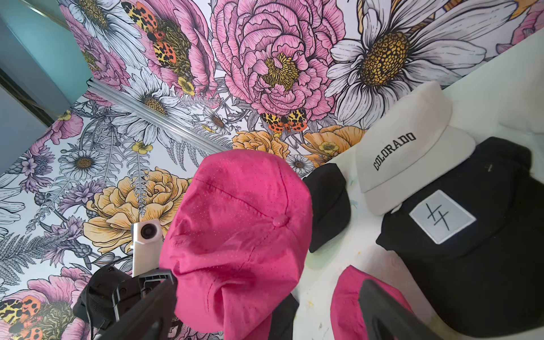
Report the depth value at the surface at column 280, row 146. Measure in centimeters. Leave out the unit.
70.1

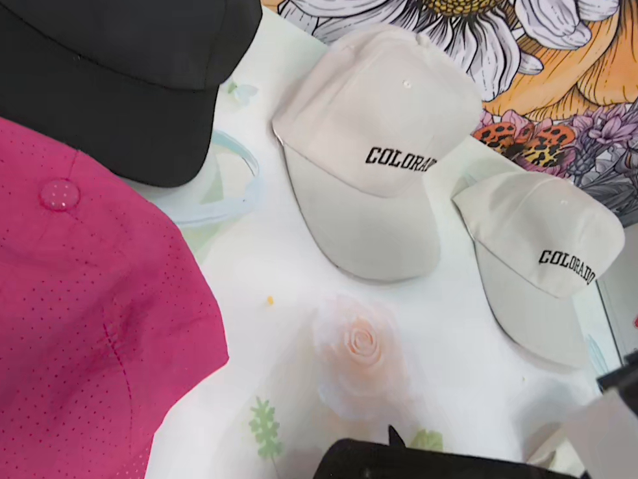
Report the depth value at the surface at column 598, row 257. Measure in centimeters. Leave out the unit.
52.9

